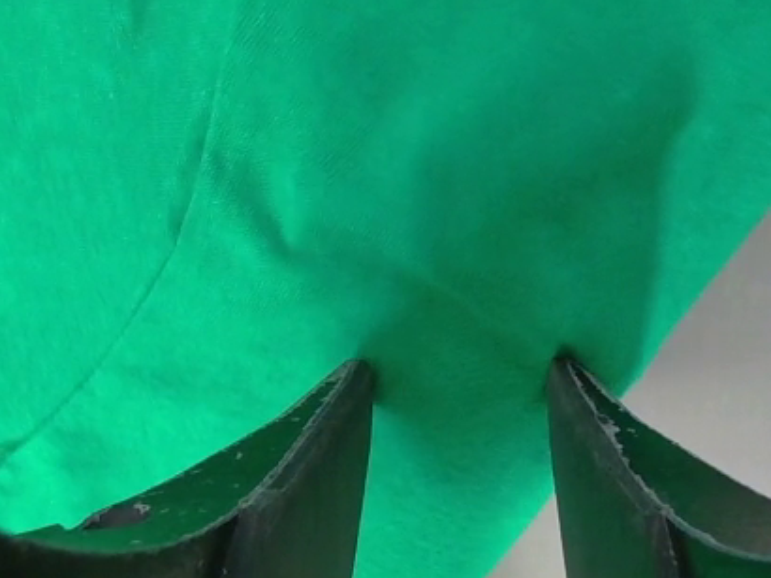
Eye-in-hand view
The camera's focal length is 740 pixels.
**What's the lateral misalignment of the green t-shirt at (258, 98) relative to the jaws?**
left: 37mm

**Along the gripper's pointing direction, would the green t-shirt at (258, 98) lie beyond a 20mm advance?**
yes

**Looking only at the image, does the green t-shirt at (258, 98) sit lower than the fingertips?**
no

